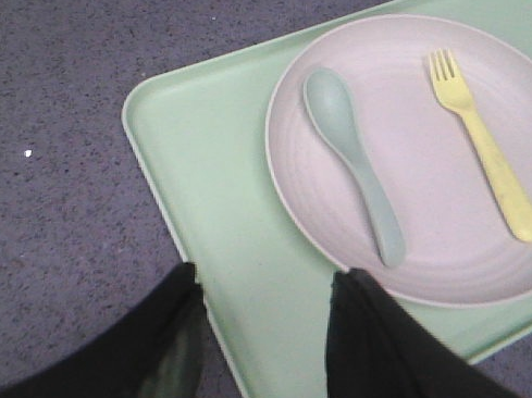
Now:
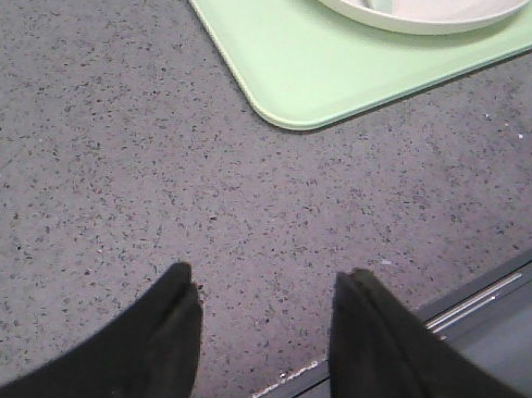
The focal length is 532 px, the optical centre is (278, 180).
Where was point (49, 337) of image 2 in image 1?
out of view
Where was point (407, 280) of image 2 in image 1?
out of view
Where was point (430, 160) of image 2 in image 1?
out of view
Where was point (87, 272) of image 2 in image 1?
out of view
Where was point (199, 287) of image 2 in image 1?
out of view
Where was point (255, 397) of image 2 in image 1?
out of view
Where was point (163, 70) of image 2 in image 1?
hidden
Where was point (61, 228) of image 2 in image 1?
out of view
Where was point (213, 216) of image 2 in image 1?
out of view
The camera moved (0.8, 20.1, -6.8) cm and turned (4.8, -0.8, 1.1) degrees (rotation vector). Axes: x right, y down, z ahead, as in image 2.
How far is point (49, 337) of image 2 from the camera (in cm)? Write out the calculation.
Same point in image 1: out of view, so can't triangulate
Depth ≈ 26.6 cm
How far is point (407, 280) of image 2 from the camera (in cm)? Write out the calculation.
Same point in image 1: out of view, so can't triangulate
Depth ≈ 29.7 cm
